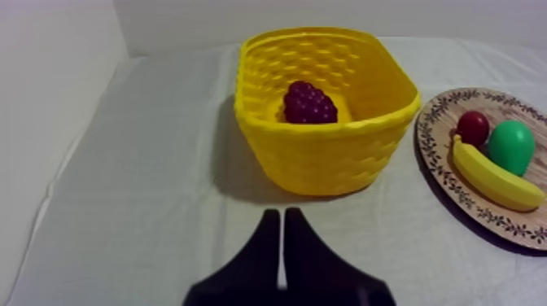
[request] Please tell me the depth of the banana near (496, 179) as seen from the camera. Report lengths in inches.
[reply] 12 inches.
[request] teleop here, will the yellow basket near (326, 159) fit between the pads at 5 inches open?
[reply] No.
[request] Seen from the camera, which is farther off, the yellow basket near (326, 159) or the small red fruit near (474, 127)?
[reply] The small red fruit.
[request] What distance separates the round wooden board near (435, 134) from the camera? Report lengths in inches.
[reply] 16 inches.
